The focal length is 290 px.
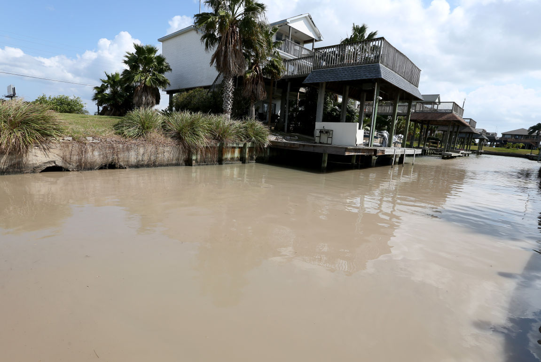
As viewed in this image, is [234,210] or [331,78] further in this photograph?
[331,78]

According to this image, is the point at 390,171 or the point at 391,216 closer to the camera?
the point at 391,216

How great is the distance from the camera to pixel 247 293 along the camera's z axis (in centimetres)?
285

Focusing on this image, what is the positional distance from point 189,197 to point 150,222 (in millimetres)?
1743

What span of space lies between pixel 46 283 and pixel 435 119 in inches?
1118

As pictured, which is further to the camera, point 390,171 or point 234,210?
point 390,171

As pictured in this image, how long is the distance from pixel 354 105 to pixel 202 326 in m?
22.1

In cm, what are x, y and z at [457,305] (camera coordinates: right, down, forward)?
(186, 124, 284)

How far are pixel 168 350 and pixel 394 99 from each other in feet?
52.8

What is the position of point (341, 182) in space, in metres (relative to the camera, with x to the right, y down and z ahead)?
(2.38, 0.06, 9.54)

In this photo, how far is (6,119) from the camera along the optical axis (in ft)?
24.2

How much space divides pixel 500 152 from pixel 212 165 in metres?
50.1

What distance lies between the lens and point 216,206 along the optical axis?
579 cm

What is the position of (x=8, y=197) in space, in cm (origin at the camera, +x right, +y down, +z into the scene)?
(-520, 32, 568)

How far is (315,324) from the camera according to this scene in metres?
2.46

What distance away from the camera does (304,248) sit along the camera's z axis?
13.1ft

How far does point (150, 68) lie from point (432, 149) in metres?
28.4

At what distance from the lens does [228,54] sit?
1298 cm

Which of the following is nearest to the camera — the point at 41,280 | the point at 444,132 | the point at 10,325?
the point at 10,325

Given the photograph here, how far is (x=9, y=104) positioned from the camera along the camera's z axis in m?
7.76

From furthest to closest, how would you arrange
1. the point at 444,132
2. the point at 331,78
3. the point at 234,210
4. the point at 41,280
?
the point at 444,132, the point at 331,78, the point at 234,210, the point at 41,280

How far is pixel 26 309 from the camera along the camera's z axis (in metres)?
2.42

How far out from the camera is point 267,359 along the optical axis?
2059 millimetres
